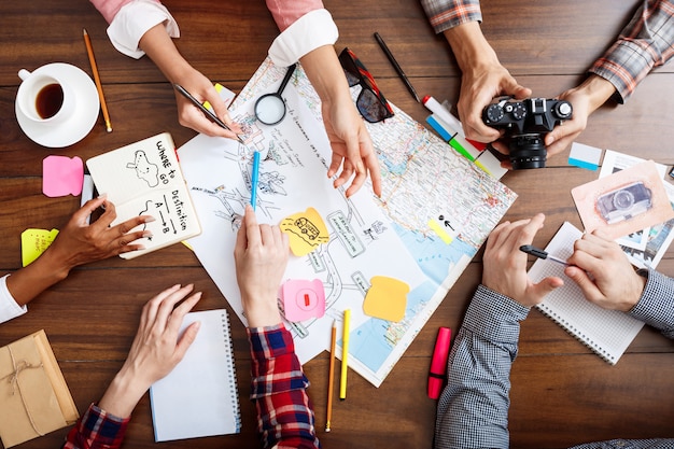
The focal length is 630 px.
From end to end, how long is the small notepad at (578,308) (metres)? Digits only.
0.20

Determine the distance from the small notepad at (578,308) to the pencil at (331,376). I need it in metres. Digits only.
0.40

length the pencil at (331,376) please
I need it in metres. Digits only.
0.17

how long the sharpened pencil at (97,80) in real life
I need it in metres. Digits only.
0.17

How much distance separates the camera from the sharpened pencil at (97,80) (metres)? Digits only.
1.01

Wider than 0.02 m? I mean the pencil at (331,376).
nope

